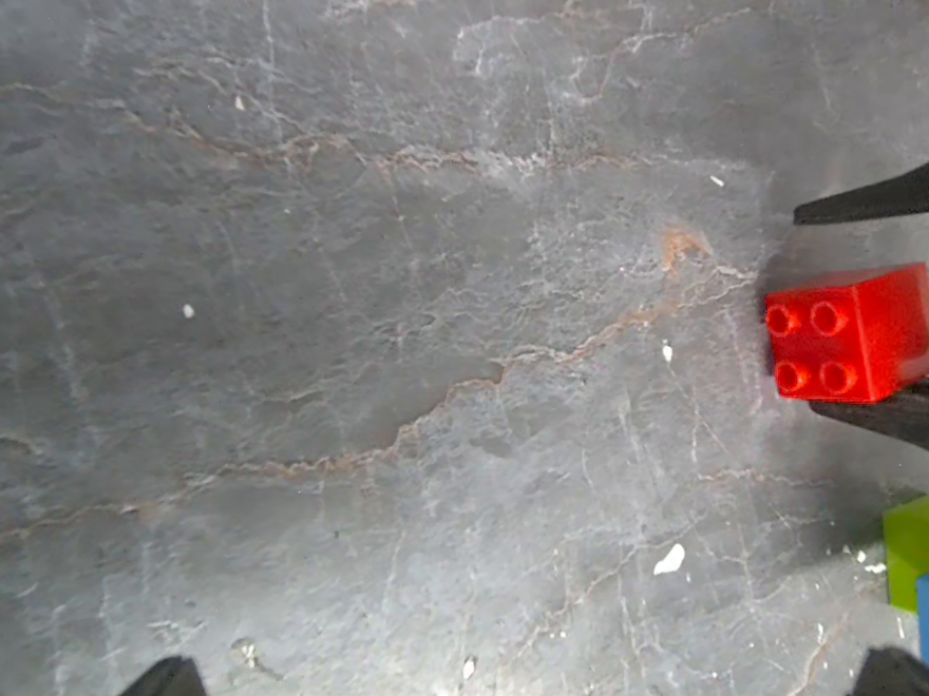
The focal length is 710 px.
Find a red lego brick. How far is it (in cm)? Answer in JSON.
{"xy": [851, 328], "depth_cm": 20.0}
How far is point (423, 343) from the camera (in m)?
0.161
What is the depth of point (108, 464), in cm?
12.8
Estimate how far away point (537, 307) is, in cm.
17.8
